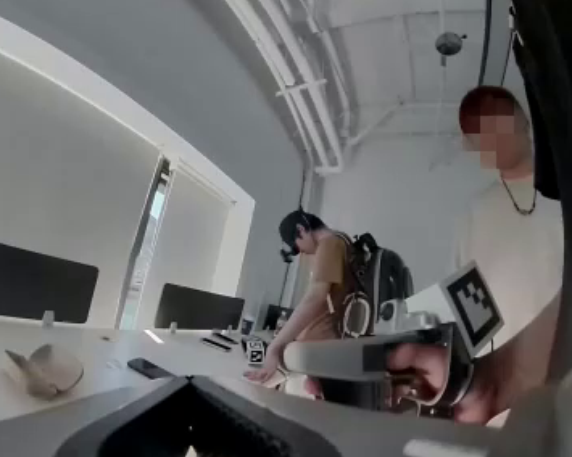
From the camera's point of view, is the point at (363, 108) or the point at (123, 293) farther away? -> point at (363, 108)
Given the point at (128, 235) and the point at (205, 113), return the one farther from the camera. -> point at (205, 113)
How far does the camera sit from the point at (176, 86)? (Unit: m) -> 1.22
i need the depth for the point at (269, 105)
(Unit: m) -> 2.24
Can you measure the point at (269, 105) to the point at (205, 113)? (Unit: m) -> 0.97
